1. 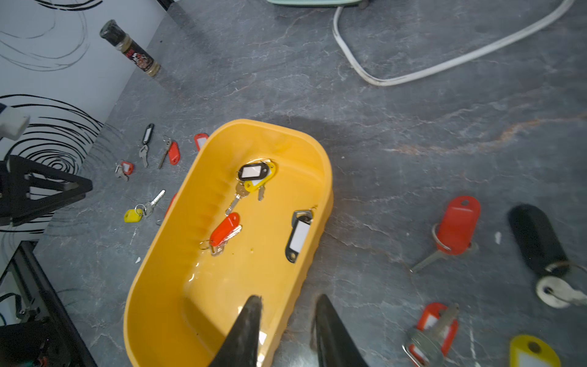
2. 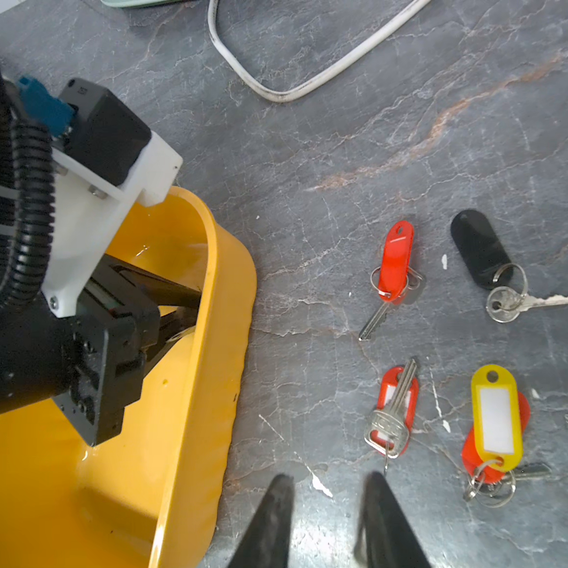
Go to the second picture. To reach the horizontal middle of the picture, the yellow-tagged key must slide left.
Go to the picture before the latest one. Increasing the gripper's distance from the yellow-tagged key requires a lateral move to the right.
